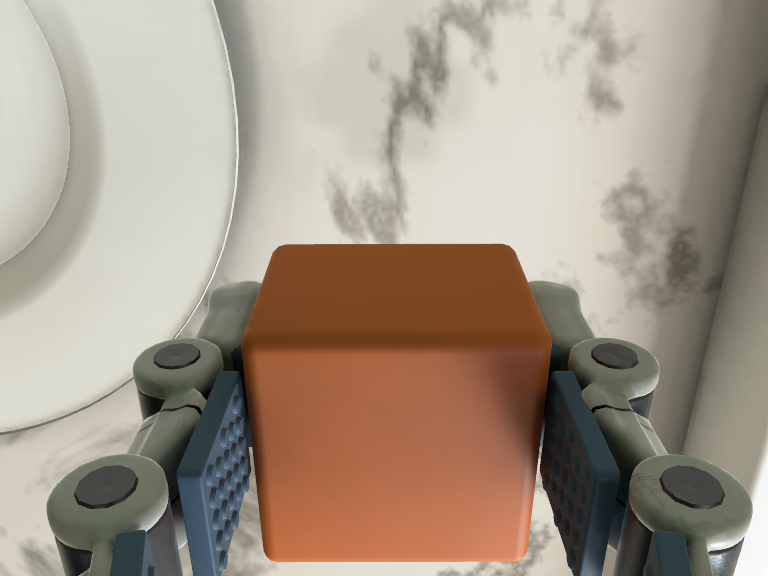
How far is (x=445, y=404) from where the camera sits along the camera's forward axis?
0.379 feet

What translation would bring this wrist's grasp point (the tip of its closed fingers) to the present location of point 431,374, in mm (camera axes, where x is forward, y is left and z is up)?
(-26, -6, 2)

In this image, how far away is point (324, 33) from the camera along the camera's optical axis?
23.4cm

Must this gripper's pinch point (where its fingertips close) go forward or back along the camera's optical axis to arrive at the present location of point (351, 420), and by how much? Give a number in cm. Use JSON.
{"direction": "back", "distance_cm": 2.2}

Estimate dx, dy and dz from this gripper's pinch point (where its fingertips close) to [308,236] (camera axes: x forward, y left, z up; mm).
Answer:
(127, 30, 36)

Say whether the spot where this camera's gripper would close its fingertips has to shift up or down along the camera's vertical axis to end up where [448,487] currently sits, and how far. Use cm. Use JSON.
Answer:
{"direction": "down", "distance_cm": 1.9}

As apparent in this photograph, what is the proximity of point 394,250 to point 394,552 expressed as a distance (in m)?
0.06

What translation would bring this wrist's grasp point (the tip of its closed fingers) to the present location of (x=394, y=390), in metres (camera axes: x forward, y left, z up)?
(-0.025, 0.000, 0.000)

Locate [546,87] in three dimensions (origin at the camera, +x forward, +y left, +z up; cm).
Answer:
(24.1, -5.5, 6.8)

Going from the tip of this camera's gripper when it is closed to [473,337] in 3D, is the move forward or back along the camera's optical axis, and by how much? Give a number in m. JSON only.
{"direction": "back", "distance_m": 0.028}

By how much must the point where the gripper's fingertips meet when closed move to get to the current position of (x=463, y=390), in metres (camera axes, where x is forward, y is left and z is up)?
(-0.025, -0.011, 0.000)

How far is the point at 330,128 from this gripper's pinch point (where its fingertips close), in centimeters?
13.2

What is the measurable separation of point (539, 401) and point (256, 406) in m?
0.05

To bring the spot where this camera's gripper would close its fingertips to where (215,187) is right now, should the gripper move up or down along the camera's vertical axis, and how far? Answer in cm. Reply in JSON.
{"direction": "up", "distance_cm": 5.0}

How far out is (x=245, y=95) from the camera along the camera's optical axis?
0.24m

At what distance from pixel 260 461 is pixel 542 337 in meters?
0.05

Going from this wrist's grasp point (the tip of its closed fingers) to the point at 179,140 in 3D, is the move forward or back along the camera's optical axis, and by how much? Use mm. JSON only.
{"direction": "forward", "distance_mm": 90}

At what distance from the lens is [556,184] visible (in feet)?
0.84

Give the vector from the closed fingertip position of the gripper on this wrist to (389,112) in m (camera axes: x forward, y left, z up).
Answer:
(0.106, 0.000, 0.077)

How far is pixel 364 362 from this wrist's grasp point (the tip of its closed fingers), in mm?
28
